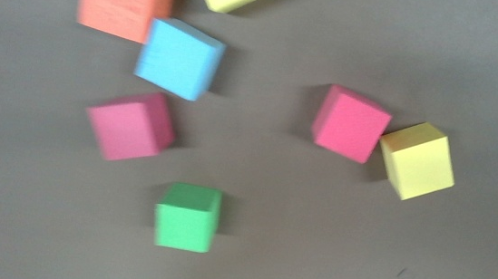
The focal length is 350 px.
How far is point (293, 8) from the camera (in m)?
0.39
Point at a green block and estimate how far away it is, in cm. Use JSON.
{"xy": [188, 216], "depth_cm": 42.0}
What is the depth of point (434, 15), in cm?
38.8
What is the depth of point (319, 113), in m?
0.42
